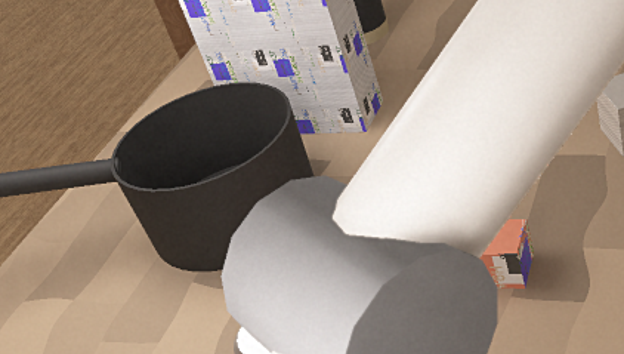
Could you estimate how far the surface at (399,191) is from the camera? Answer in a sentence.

That's 0.292 m.

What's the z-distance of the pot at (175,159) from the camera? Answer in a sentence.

The depth is 0.945 m.

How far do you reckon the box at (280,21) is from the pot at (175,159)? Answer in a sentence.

My estimate is 0.173 m.

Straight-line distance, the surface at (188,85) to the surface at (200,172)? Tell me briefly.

Roughly 0.231 m in a straight line.

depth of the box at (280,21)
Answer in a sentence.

It's roughly 0.909 m from the lens.

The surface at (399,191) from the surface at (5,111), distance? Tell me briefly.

Best guess: 2.661 m.

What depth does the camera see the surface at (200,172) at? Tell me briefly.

0.966 m or so.

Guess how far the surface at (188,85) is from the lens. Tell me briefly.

Approximately 1.166 m.

